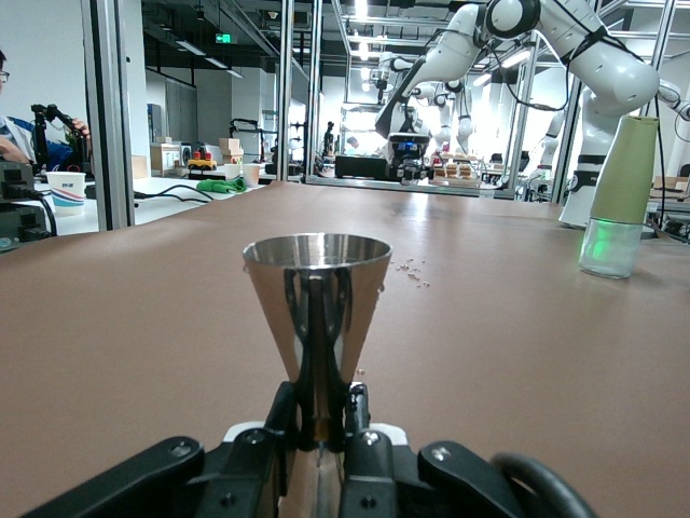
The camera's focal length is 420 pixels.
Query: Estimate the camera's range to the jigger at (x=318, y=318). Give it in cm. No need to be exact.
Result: 12 cm
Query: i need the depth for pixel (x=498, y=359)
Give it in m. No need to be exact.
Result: 0.35 m
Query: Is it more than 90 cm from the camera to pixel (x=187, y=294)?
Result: no
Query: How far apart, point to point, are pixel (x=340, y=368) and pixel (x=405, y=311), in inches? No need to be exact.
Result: 13 in
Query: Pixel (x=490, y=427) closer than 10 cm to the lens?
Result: no
